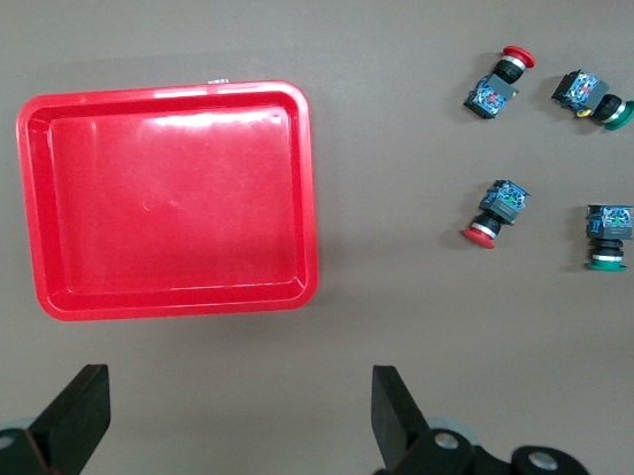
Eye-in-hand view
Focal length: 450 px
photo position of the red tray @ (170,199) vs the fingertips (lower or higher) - higher
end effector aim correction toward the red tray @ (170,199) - left: 4.3 in, up: 1.5 in
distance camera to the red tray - 20.9 in
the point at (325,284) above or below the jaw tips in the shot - above
